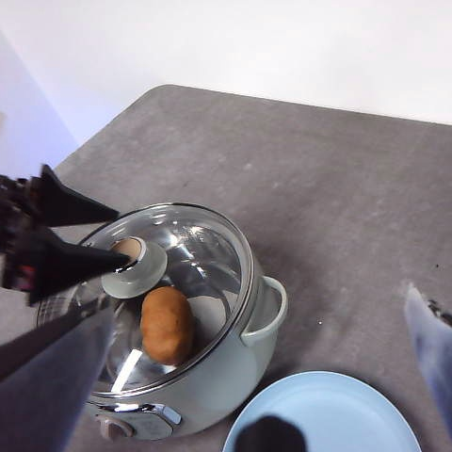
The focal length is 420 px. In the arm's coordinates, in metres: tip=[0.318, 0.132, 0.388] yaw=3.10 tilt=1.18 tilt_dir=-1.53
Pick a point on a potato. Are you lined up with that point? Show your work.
Potato: pixel (167, 325)
Where the gripper would land if lowered vertically: below the image
Gap right in the image ≈ -0.156 m
Gap up in the image ≈ 0.181 m
Image right, in the arm's axes = (cos(yaw), sin(yaw)) = (cos(3.10), sin(3.10)) = (-0.999, 0.042)
Image up, in the arm's axes = (-sin(yaw), cos(yaw)) = (-0.042, -0.999)
Move = gap right × image right + gap up × image up = -0.156 × (-0.999, 0.042) + 0.181 × (-0.042, -0.999) = (0.148, -0.187) m
New position = tip + move = (0.318, 0.132) + (0.148, -0.187) = (0.466, -0.055) m
Distance to move = √(0.148² + (-0.187)²) = 0.238 m
Lined up (within 0.02 m)? 0.238 ≥ 0.02, so no
